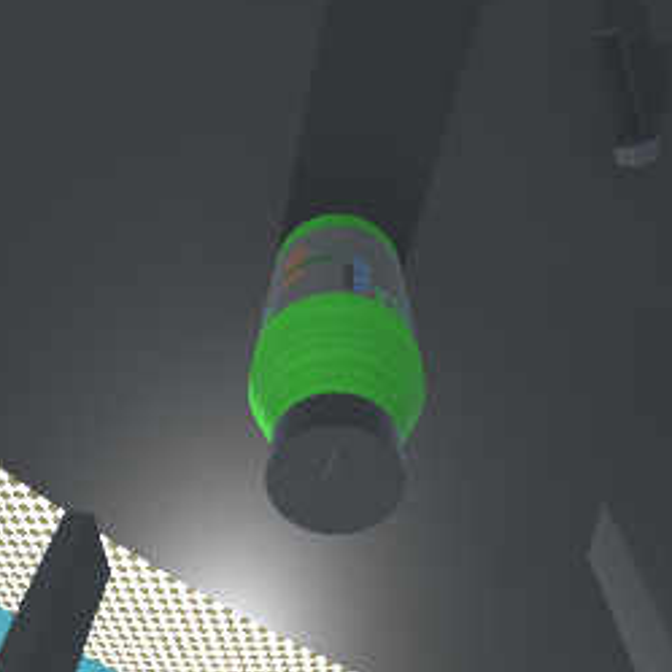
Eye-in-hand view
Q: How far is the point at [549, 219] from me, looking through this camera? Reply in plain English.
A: 0.239 m, roughly.
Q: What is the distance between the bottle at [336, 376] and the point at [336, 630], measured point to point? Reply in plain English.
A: Just about 0.240 m.
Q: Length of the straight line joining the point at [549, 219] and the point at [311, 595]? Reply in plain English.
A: It's about 0.215 m.
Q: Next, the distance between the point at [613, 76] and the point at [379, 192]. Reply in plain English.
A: Best guess: 0.092 m.
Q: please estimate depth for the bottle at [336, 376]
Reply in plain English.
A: Depth: 0.151 m.
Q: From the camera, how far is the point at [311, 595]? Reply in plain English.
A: Estimated at 0.327 m.
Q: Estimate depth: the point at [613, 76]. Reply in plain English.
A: Close to 0.205 m.
